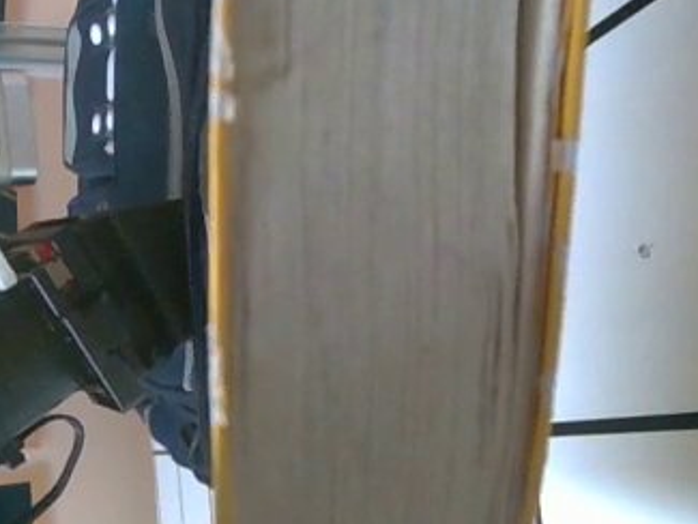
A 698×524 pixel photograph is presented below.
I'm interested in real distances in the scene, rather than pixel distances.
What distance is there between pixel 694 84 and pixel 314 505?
17.2 centimetres

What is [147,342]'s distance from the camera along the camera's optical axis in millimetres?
317

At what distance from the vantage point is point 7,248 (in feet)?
1.003

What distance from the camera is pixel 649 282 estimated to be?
0.209 metres

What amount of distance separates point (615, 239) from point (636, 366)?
0.032 meters

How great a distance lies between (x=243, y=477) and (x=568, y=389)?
0.201 meters

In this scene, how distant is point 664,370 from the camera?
0.671 ft

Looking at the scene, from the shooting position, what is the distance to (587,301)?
0.229m

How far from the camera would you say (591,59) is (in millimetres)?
223

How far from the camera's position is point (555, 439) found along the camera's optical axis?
9.62 inches

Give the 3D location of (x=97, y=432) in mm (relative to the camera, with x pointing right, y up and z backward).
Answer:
(-244, -165, -815)

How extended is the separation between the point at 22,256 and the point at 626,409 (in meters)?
0.209

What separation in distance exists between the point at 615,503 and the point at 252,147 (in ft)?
0.659

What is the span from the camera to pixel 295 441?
0.051 metres

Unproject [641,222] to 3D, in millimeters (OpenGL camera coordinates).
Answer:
(72, 10, -210)

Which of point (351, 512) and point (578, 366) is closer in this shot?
point (351, 512)

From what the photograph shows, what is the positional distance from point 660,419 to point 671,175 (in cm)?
5.9

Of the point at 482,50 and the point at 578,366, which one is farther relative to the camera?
the point at 578,366

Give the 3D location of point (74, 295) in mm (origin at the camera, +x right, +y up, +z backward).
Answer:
(-96, -12, -295)

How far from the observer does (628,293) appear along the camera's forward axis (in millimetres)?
215
